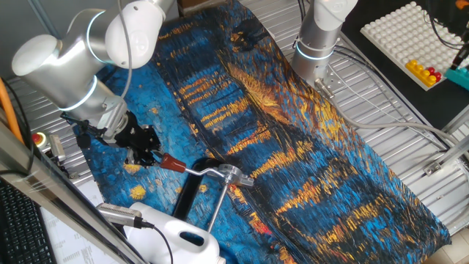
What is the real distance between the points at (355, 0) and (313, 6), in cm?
11.1
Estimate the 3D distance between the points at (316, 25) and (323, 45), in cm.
8.1
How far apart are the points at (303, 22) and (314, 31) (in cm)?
5.7
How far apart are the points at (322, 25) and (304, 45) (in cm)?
10.9
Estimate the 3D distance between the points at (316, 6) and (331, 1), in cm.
4.5
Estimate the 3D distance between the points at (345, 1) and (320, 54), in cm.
20.5
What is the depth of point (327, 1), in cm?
90.4
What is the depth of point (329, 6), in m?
0.919
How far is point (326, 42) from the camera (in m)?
1.042
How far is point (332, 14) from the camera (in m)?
0.943
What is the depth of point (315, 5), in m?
0.931
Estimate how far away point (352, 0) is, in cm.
91.2
